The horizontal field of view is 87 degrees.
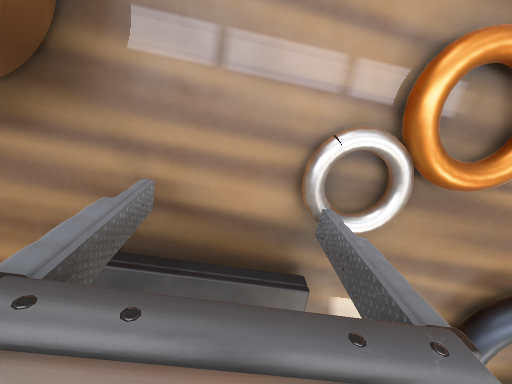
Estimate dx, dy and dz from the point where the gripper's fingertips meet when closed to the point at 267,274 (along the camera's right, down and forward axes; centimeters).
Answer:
(2.3, 5.8, 2.4)

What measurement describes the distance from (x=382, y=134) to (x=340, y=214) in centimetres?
6.9

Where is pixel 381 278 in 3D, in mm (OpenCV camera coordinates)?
(59, 41, 126)

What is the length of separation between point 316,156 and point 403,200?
3.15 inches

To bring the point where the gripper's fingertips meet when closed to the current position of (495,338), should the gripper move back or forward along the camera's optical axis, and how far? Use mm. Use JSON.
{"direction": "forward", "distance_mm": 39}

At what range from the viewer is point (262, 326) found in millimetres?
69

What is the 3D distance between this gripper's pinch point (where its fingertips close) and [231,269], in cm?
5.7

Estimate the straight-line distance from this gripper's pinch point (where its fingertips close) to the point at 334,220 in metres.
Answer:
0.072

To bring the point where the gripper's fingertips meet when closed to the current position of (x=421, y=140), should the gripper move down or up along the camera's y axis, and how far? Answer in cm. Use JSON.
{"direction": "up", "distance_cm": 5.1}

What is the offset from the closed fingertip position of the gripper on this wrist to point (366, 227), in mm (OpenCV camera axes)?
(103, 16, 11)

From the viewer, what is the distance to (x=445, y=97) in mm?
186

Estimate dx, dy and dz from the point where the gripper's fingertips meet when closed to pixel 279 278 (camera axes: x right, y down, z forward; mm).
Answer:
(33, 61, 22)

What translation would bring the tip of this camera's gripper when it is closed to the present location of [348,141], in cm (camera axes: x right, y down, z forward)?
(8.1, -5.0, -1.2)

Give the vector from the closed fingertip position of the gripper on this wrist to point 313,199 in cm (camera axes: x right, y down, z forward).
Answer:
(5.8, -0.8, 0.1)

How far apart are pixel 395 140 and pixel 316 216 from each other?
82 mm

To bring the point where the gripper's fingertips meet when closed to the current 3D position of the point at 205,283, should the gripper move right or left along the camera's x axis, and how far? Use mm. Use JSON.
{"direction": "left", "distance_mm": 27}

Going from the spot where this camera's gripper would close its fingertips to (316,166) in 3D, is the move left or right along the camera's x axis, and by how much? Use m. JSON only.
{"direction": "right", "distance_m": 0.059}

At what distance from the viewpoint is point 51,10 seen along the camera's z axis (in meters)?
0.171

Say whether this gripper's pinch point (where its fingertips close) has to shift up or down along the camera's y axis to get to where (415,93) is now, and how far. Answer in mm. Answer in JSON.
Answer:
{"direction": "up", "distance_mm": 84}

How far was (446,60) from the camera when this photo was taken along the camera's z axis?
17.9cm
